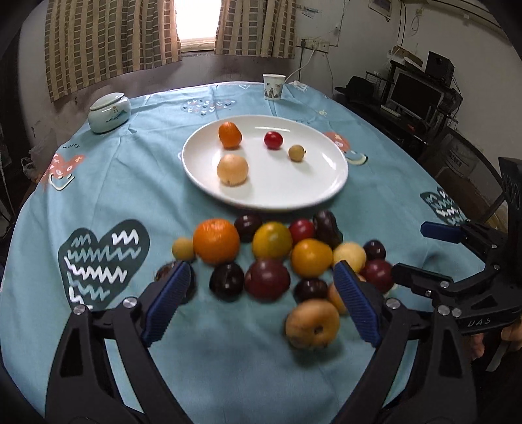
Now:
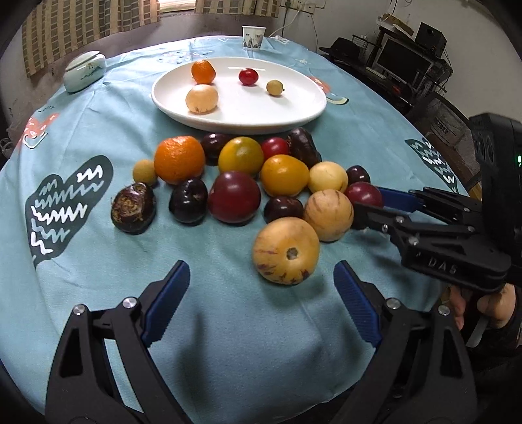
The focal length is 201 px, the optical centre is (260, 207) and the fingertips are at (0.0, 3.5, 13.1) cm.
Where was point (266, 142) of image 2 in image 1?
[294, 224]
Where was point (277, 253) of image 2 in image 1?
[307, 329]
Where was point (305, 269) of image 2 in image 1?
[327, 341]
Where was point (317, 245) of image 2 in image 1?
[338, 321]
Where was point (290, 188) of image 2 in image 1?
[316, 271]
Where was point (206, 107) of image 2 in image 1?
[237, 180]
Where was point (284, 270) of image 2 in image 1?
[310, 341]
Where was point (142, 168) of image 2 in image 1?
[181, 247]
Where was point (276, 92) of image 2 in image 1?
[298, 157]
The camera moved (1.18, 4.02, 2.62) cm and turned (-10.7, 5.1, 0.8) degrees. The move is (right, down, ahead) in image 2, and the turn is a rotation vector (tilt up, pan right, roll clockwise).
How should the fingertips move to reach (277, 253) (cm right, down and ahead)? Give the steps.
In image 1: (307, 329)
Lens distortion: too large to triangulate
Depth by eye ≈ 12.1 cm
Right of the camera = (x − centre x) × depth ÷ focal length = (277 − 260) × 12.1 ÷ 201 = 1.0 cm
Down from the camera = (y − centre y) × depth ÷ focal length = (253 − 207) × 12.1 ÷ 201 = 2.8 cm
Offset = (right, down, depth) − fingertips = (1.0, 2.8, 12.1) − (0.0, 3.5, 13.1) = (1.0, -0.7, -1.0) cm
If I closed now, would that point be between the fingertips? yes
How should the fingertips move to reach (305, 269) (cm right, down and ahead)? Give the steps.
In image 1: (327, 341)
Lens distortion: too large to triangulate
Depth by eye ≈ 12.1 cm
Right of the camera ≈ 2.8 cm
Down from the camera ≈ 4.0 cm
Offset = (right, down, depth) − fingertips = (2.8, 4.0, 12.1) − (0.0, 3.5, 13.1) = (2.8, 0.5, -1.0) cm
If I closed now, would that point be between the fingertips? maybe
